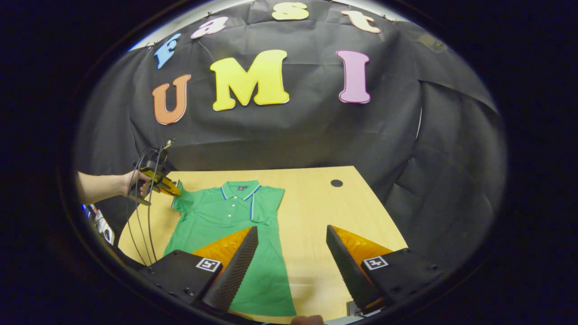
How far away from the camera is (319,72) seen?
1.573ft

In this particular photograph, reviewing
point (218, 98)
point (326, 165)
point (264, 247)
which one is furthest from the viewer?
point (326, 165)

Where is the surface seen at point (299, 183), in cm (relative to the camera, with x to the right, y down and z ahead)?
(4.5, 8.2, 63.0)

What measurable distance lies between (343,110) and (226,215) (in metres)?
0.675

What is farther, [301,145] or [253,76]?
[301,145]

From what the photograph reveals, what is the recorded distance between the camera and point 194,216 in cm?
41.8

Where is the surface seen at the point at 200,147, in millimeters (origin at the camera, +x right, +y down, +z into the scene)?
(-456, -112, 638)

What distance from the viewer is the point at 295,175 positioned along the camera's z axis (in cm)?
68.7

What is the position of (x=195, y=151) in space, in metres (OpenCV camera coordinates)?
(-0.499, -0.089, 0.651)

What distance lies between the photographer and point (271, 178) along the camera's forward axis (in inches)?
26.15

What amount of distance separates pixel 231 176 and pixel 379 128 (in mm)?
800

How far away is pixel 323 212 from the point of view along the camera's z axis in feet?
1.510

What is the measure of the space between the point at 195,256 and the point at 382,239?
0.462 metres

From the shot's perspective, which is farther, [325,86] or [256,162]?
[256,162]

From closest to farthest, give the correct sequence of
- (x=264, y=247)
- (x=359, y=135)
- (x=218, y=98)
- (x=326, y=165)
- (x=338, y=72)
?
(x=264, y=247) → (x=338, y=72) → (x=218, y=98) → (x=359, y=135) → (x=326, y=165)

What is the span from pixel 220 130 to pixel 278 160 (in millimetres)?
330

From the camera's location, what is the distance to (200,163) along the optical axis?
2.280ft

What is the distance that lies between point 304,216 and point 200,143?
619mm

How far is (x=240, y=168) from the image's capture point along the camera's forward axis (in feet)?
2.409

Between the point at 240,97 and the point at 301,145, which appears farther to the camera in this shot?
the point at 301,145

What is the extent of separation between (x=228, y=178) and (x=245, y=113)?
1.192 feet

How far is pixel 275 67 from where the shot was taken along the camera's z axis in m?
0.469

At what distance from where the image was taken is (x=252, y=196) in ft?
1.800
